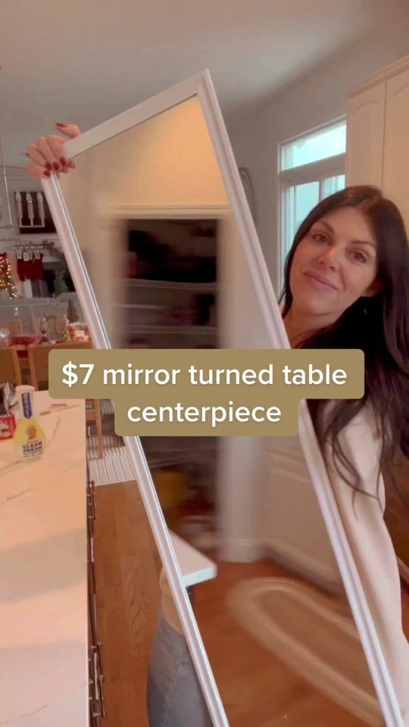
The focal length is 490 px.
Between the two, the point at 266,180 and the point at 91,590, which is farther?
the point at 91,590

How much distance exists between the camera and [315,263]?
1.42 ft

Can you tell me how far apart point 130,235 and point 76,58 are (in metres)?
2.26

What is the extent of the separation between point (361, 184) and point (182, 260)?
0.69 feet

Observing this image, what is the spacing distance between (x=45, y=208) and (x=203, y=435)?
128 inches

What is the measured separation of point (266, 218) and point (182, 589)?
406 millimetres

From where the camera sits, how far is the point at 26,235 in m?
4.15

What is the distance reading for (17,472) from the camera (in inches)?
44.9

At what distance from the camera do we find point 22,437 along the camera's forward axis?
1.20 metres

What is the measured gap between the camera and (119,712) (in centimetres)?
123

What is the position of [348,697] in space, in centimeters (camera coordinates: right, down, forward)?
(16, 36, 53)

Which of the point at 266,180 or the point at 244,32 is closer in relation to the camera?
the point at 266,180

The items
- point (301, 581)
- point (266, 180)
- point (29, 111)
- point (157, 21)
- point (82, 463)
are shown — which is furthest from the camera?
point (29, 111)

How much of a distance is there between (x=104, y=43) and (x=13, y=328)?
1.73 metres

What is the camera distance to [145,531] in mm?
1995

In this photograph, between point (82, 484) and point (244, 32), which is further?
point (244, 32)

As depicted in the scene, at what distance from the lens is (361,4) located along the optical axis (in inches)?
67.1

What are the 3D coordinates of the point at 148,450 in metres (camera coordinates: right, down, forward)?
(-0.06, 0.09, 0.52)

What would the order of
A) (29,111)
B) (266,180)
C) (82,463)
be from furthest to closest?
(29,111)
(82,463)
(266,180)

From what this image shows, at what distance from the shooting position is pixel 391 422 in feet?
1.55

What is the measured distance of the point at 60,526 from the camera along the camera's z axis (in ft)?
2.97

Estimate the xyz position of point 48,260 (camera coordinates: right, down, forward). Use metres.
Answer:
(-1.37, -0.90, 4.31)

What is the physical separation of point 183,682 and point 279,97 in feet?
6.74
